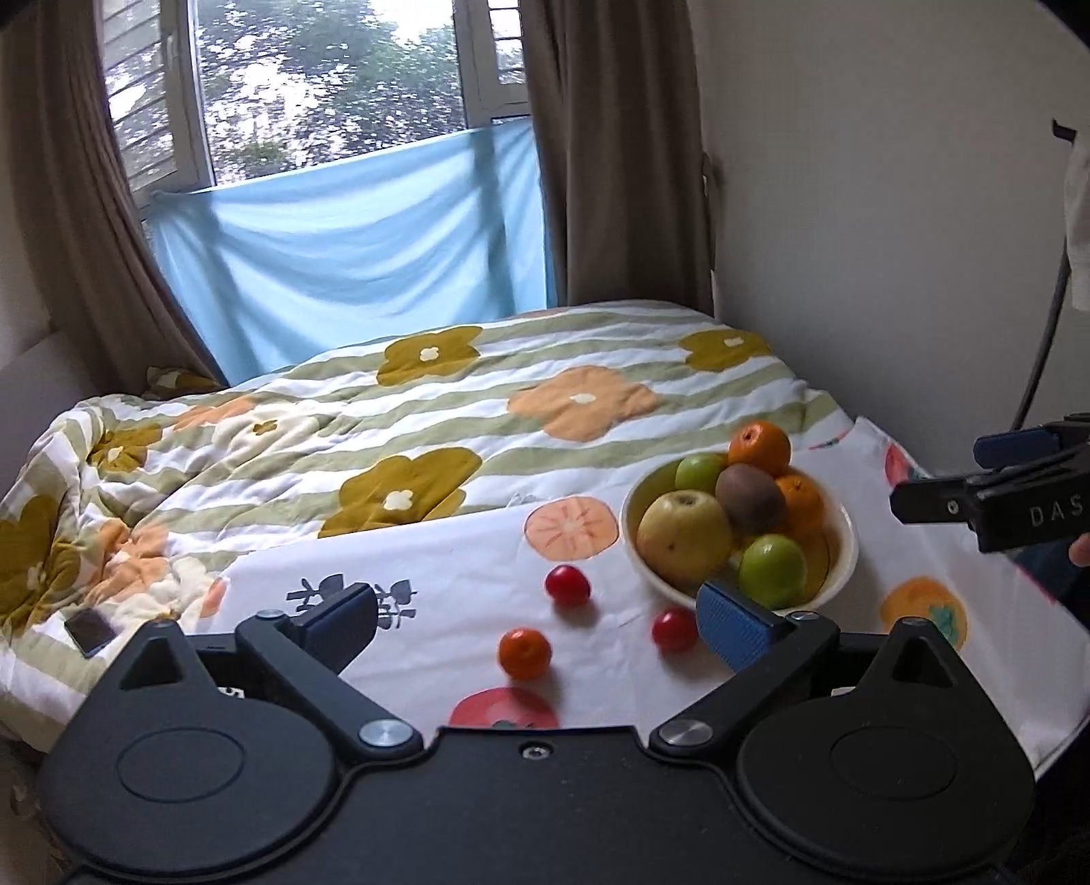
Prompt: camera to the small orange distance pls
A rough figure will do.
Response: 32 cm

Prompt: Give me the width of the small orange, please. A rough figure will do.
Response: 4 cm

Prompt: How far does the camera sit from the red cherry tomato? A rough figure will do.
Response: 37 cm

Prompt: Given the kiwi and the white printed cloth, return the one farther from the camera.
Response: the white printed cloth

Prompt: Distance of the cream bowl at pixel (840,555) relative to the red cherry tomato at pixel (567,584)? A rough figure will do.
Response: 22 cm

